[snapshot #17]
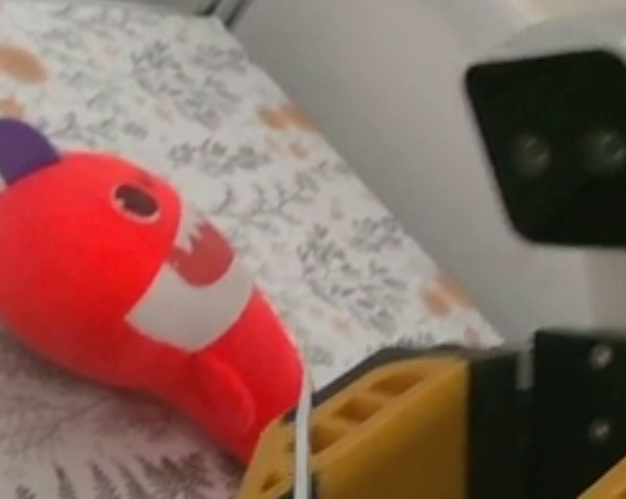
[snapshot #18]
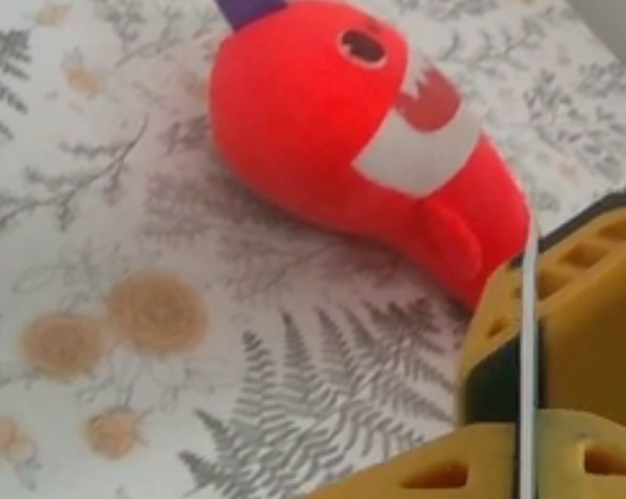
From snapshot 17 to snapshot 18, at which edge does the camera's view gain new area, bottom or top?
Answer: bottom
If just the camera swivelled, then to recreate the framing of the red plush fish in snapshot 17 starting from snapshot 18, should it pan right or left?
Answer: right
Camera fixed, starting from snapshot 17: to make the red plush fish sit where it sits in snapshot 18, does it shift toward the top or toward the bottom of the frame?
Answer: toward the top
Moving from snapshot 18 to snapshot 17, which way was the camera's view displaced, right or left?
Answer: right
